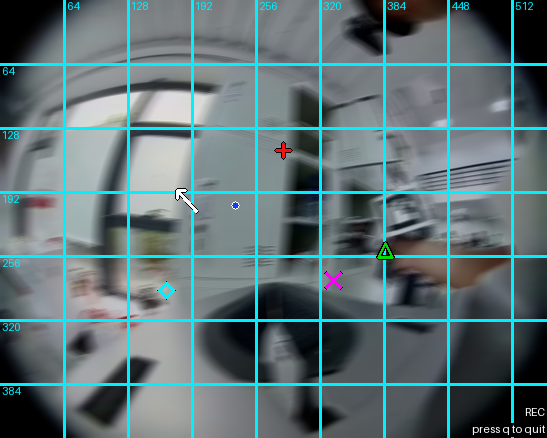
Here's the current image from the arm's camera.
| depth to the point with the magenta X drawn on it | 49.5 cm |
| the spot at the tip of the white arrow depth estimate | 90.6 cm |
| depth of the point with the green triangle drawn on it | 17.3 cm |
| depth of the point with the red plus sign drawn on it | 42.1 cm |
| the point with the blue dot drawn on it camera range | 35.6 cm |
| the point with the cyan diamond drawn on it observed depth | 65.8 cm |
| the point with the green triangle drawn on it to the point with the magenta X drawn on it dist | 39.0 cm |
